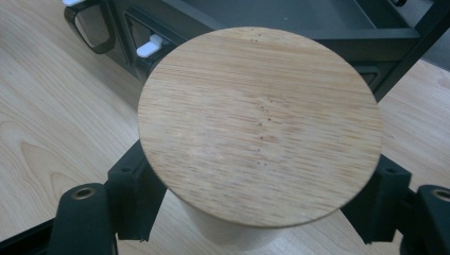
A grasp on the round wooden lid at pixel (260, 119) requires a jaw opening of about 0.06 metres.
